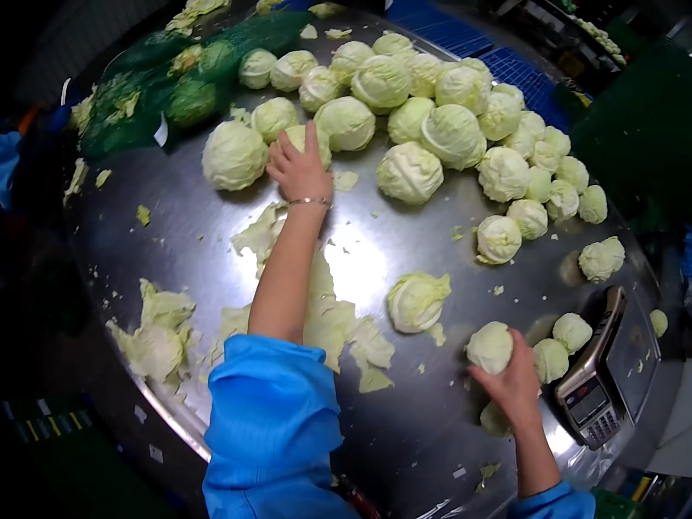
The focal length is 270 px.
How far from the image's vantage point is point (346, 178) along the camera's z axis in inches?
18.72

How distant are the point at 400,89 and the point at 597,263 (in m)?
0.59

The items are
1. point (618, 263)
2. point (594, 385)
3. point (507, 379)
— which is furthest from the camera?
point (618, 263)

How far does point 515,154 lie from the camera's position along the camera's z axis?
408mm

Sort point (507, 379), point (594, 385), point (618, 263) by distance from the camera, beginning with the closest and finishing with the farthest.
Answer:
1. point (507, 379)
2. point (594, 385)
3. point (618, 263)

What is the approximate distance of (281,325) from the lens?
9.77 inches

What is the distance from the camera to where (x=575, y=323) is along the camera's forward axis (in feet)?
1.23

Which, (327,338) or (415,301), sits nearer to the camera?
(415,301)

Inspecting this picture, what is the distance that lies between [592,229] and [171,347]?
104.4 cm

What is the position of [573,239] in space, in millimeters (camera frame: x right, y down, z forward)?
(585, -51, 502)

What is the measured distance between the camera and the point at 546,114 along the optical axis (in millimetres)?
1555

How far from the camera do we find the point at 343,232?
457 mm

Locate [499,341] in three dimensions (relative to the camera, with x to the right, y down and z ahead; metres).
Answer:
(0.226, 0.126, 0.337)

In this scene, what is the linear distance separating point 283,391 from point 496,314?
43.0 centimetres

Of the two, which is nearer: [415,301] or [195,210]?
[415,301]

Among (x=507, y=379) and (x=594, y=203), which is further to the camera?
(x=594, y=203)

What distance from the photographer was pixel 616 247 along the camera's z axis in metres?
0.41

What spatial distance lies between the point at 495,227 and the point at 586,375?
0.39m

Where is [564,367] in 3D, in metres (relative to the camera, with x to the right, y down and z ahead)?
(0.402, 0.211, 0.344)

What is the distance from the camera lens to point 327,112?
0.41 m

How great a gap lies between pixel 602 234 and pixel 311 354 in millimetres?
857

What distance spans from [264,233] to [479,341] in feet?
1.26

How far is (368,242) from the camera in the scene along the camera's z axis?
17.84 inches
